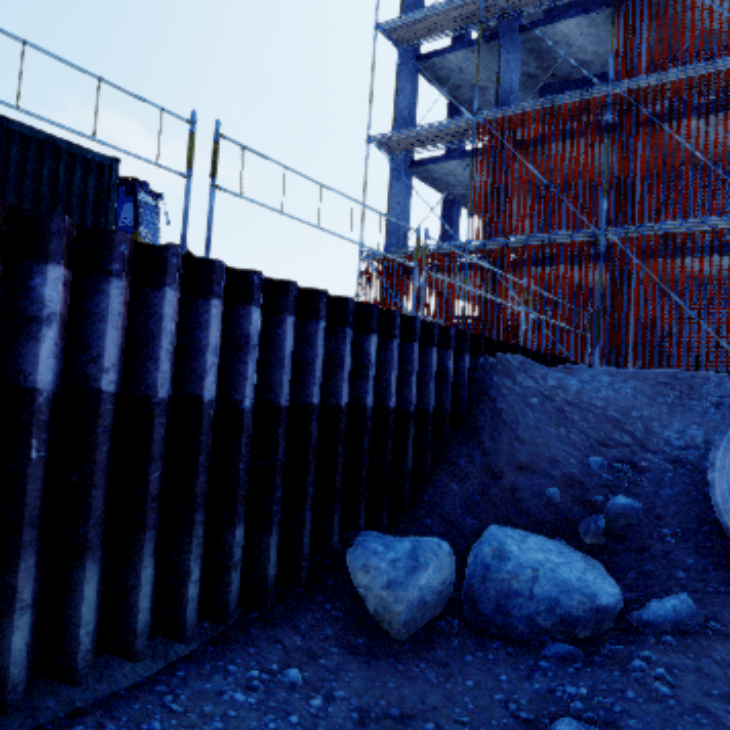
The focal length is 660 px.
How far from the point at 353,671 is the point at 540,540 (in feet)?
8.59

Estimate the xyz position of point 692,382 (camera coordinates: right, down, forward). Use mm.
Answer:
(6708, 367, 13660)

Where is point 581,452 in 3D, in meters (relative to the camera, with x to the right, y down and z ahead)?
(3.08, 1.25, 9.46)

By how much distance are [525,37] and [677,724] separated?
22439 mm

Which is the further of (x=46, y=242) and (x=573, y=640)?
(x=573, y=640)

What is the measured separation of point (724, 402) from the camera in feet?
41.2

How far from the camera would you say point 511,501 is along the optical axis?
8529 millimetres

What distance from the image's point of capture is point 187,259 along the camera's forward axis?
567 centimetres

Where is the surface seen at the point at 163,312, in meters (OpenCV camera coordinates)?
(-1.65, -0.42, 5.30)

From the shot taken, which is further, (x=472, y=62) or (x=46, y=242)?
(x=472, y=62)

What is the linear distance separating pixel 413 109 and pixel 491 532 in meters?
20.7

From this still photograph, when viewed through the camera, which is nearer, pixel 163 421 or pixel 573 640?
pixel 163 421

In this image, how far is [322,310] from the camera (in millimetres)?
6995

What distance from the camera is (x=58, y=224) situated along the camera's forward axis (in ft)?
14.9

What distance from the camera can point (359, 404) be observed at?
25.3 ft

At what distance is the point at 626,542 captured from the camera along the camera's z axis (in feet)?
26.0

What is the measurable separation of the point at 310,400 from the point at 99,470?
252 centimetres

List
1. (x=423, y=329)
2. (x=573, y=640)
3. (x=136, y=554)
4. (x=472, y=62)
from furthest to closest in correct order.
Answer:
(x=472, y=62) → (x=423, y=329) → (x=573, y=640) → (x=136, y=554)

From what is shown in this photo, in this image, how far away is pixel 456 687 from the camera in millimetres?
5537

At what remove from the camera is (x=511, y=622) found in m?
6.40

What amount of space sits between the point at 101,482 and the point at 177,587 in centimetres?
128

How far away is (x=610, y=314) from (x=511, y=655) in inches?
521

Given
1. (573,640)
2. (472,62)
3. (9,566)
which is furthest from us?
(472,62)
